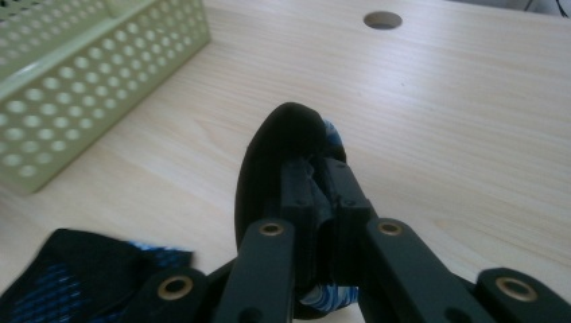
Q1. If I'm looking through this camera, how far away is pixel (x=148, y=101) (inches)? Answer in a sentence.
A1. Relative to the camera, pixel (x=148, y=101) sits at a depth of 12.5 in.

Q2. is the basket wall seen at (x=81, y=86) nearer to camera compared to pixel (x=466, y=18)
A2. yes

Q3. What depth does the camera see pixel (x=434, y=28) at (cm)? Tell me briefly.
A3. Pixel (x=434, y=28) appears at a camera distance of 36.0 cm.

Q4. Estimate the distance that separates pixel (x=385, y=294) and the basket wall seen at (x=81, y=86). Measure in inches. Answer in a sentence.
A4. A straight line from pixel (x=385, y=294) to the basket wall seen at (x=81, y=86) would be 11.4 in long.

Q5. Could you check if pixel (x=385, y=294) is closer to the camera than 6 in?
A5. yes

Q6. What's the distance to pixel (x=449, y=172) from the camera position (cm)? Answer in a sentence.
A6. The estimated depth of pixel (x=449, y=172) from the camera is 23.8 cm.

